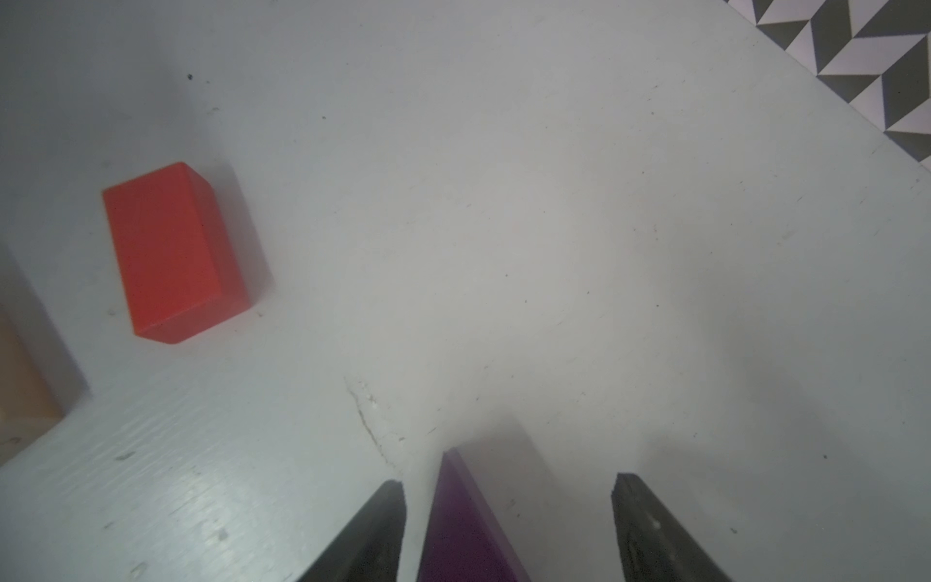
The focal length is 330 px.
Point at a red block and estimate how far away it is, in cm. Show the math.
Pixel: (179, 269)
Edge pixels: (144, 175), (197, 333)
Size in the image = √((197 − 144)² + (333 − 175)²) = 167 px
Actual size ≈ 5.9 cm
Depth = focal length × actual size / size in the image = 330 × 5.9 / 167 = 11.7 cm
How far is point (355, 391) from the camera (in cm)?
11.9
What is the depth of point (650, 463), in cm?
11.8
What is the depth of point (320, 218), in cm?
14.0
